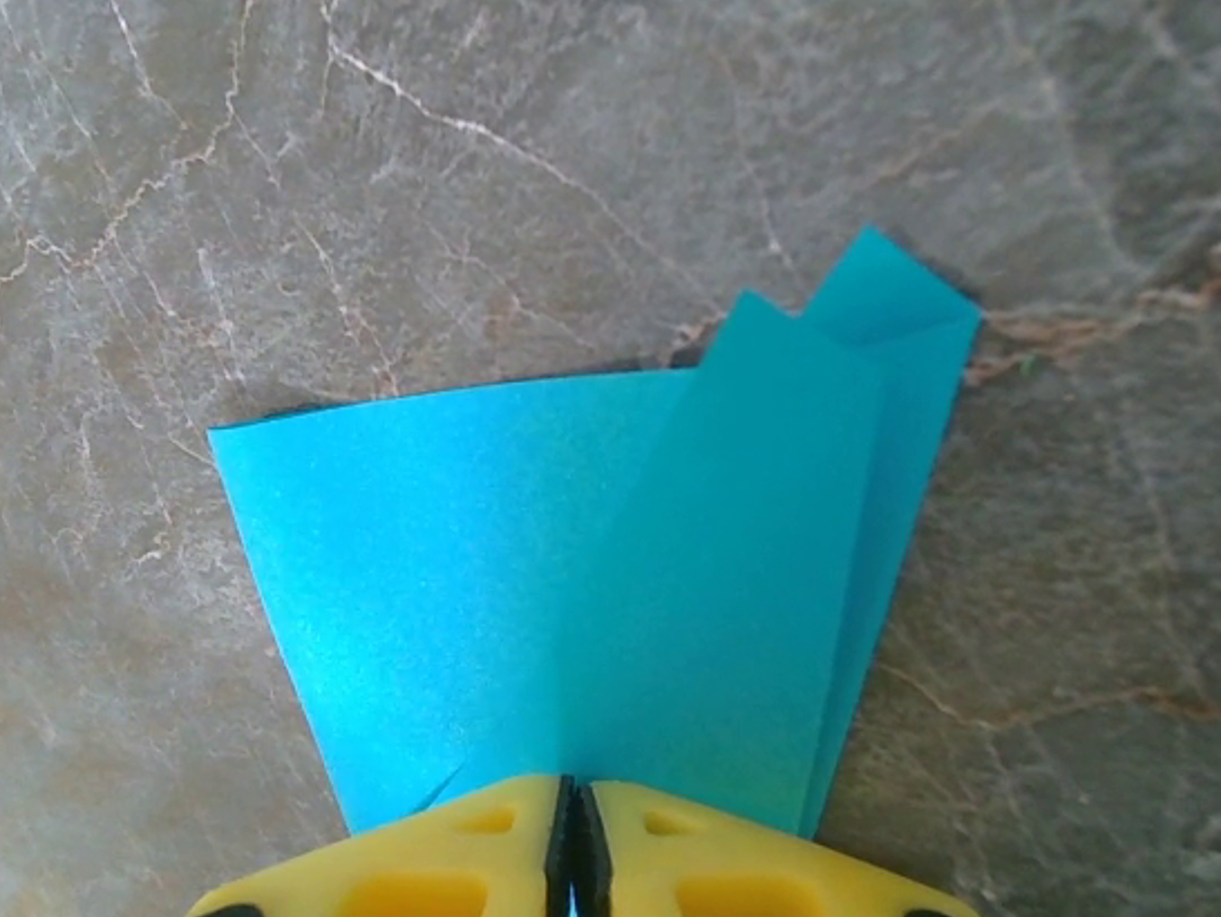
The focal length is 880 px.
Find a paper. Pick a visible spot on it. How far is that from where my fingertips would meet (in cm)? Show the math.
Where the fingertips would meet: pixel (587, 811), depth ≈ 9.3 cm
Paper: pixel (627, 578), depth ≈ 7.7 cm
Forward = object depth − fingertip depth = 7.7 − 9.3 = -1.6 cm
Right of the fingertips ≈ 0.3 cm
Down from the fingertips ≈ -2.7 cm
Distance = √(forward² + right² + down²) = √((-1.6)² + 0.3² + (-2.7)²) = 3.2 cm
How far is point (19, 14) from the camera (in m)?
0.102
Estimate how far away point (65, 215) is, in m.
0.112
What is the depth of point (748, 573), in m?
0.070
